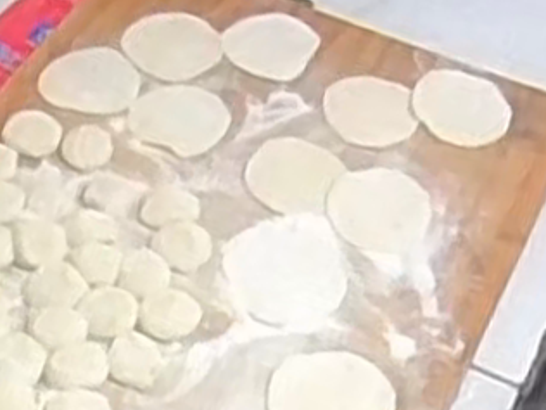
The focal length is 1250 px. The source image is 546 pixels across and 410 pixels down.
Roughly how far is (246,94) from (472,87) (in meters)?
0.166

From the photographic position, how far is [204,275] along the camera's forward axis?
784 mm

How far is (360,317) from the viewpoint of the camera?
778 millimetres

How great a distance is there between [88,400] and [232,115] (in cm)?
26.0

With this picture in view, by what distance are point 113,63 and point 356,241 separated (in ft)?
0.752

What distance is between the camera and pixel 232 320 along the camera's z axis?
76.8 cm

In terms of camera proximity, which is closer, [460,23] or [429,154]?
[429,154]

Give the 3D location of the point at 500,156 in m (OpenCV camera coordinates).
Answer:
(0.157, -0.033, 0.886)

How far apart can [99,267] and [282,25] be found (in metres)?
0.278

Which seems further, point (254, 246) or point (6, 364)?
point (254, 246)

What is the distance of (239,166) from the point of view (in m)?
0.850

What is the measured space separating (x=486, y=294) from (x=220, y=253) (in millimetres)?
169

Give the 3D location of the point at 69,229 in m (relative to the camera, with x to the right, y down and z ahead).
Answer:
(-0.130, 0.016, 0.795)

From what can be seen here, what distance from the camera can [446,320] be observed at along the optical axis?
2.570 ft

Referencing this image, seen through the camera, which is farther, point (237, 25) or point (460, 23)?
point (460, 23)

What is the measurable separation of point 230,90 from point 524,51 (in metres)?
0.293

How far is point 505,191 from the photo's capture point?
861 mm

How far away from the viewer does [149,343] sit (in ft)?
2.444

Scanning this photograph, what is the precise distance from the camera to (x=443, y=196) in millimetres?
855

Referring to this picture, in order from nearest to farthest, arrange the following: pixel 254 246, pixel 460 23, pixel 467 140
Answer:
1. pixel 254 246
2. pixel 467 140
3. pixel 460 23

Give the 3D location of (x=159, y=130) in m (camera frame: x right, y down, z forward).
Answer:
(-0.079, -0.052, 0.870)

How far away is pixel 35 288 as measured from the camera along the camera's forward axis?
76.3cm

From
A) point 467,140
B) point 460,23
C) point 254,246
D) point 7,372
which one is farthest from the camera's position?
point 460,23
